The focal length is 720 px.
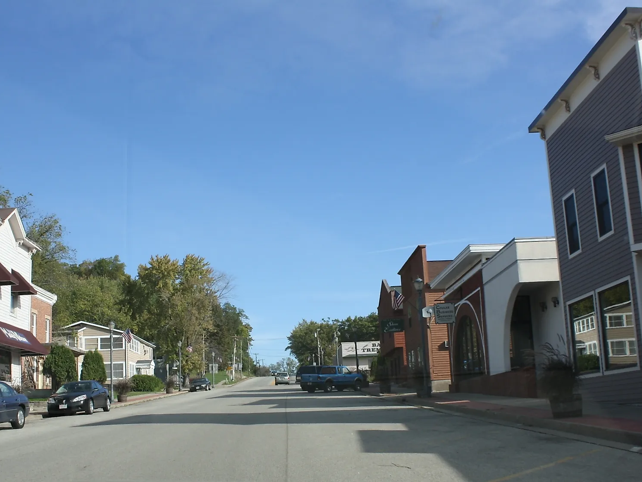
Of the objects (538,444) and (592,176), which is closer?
(538,444)

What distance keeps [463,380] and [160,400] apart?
18296mm

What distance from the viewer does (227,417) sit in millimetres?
21281

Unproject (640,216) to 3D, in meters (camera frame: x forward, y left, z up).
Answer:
(16.51, -7.20, 0.55)

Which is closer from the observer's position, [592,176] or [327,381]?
[592,176]

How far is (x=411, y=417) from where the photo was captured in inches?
758

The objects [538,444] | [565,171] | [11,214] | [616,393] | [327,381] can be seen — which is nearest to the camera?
[538,444]

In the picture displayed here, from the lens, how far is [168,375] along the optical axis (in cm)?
7637

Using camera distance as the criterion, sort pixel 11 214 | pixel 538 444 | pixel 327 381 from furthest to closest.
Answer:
1. pixel 327 381
2. pixel 11 214
3. pixel 538 444

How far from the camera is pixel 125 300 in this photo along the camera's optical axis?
74.1 meters

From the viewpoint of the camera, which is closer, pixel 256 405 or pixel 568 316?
pixel 568 316

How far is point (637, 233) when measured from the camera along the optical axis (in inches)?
651

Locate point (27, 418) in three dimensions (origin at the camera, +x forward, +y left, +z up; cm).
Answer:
(2616, 1070, -647)

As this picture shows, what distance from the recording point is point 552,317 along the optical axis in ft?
84.3

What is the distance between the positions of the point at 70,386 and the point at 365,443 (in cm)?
1935

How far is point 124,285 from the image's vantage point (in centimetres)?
7389

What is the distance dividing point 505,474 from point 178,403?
28.3m

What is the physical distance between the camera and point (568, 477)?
349 inches

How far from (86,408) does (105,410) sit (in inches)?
91.5

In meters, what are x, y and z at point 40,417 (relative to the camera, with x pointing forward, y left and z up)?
(27.38, 10.70, -6.74)

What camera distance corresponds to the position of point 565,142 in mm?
21405

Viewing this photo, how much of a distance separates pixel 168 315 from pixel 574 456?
63481 mm

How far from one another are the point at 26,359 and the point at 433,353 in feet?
76.5
